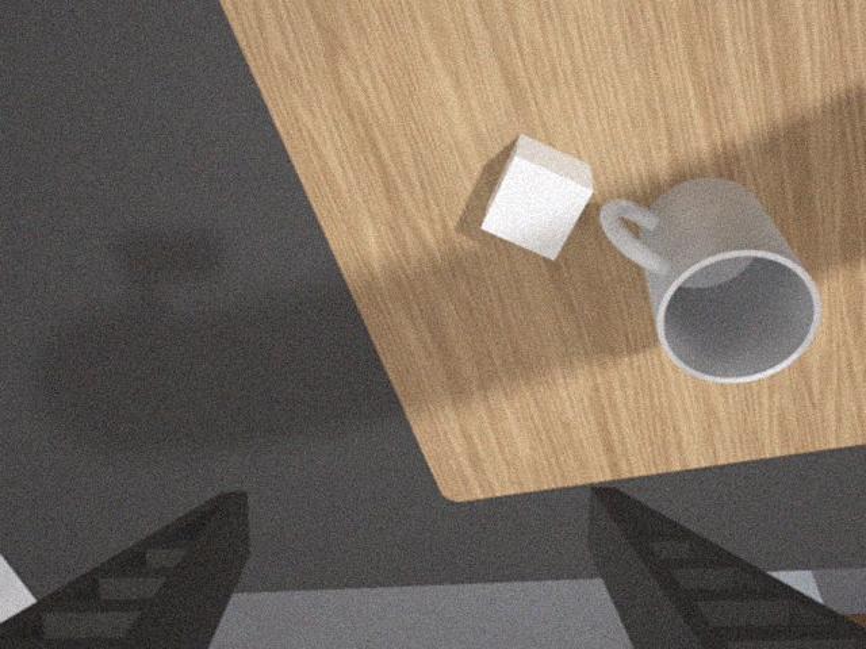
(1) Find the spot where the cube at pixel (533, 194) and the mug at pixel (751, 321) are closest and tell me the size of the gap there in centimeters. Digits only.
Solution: 0.9
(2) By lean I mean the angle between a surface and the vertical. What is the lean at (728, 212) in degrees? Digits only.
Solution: 0
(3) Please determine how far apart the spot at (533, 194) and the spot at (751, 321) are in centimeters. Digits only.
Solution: 14.1
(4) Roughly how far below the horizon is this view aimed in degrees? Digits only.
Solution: 58
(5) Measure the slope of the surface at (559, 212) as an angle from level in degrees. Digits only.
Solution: 0
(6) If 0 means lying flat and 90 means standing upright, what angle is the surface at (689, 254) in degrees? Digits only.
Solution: 90
